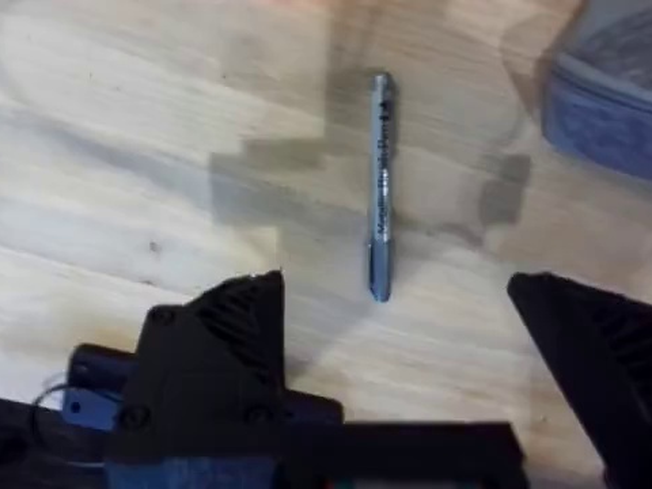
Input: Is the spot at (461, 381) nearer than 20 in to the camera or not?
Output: yes
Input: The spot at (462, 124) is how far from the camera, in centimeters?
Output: approximately 28.8 cm
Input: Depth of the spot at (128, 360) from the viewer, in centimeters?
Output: approximately 33.2 cm
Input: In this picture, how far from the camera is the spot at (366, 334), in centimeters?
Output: approximately 34.9 cm
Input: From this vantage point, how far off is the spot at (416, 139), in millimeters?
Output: approximately 289 mm
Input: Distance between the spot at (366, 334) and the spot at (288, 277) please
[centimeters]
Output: approximately 7.2 cm
